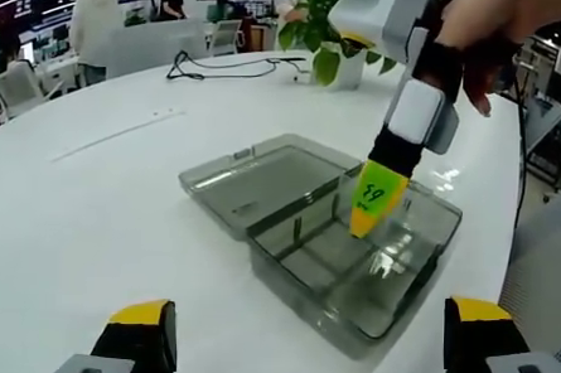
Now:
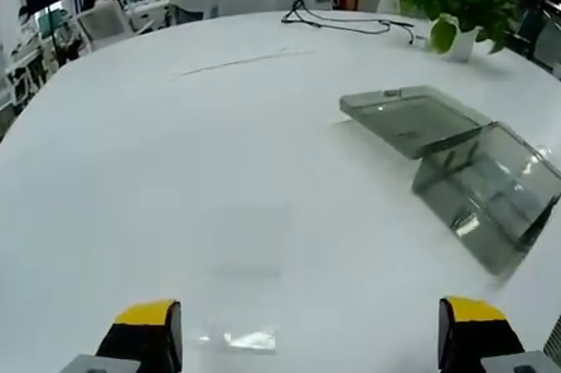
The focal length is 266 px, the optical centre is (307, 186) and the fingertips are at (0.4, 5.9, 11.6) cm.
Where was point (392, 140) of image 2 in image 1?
[224, 219]
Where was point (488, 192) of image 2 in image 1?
[357, 251]
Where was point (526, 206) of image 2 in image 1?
[411, 255]
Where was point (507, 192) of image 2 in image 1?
[385, 243]
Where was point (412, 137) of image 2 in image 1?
[244, 214]
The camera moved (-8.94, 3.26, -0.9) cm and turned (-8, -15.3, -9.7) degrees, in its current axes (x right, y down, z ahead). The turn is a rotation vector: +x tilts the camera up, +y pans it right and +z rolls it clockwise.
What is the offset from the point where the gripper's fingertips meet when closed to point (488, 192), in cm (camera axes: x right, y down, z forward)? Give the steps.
In image 1: (357, 251)
Lens distortion: too large to triangulate
Depth ≈ 23.1 cm
Right of the camera ≈ 18.9 cm
Down from the camera ≈ 0.6 cm
Offset = (right, down, depth) − fingertips = (18.9, 0.6, 23.1) − (0.4, 5.9, 11.6) = (18.5, -5.3, 11.5) cm
If I closed now, would that point be between the fingertips? no
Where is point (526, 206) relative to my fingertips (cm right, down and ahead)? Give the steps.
In image 1: (411, 255)
Lens distortion: noticeable, but triangulation still works here
With the camera's turn undone = (411, 255) rotated by (8, 15.3, 9.7) degrees = (487, 248)
Parallax in y = 248 − 206 = 42 px
Pixels from centre = 248 − 186 = 62 px
Depth = (focal length × move down − pixels from centre × move ahead) / parallax = (266 × 3.26 − 62 × (-0.9)) / 42 = (867.16 − (-55.8)) / 42 = 922.96 / 42 = 22.0 cm
Right of the camera ≈ 24.2 cm
Down from the camera ≈ 2.2 cm
Offset = (right, down, depth) − fingertips = (24.2, 2.2, 22.0) − (0.4, 5.9, 11.6) = (23.8, -3.7, 10.4) cm
If I closed now, would that point be between the fingertips? no
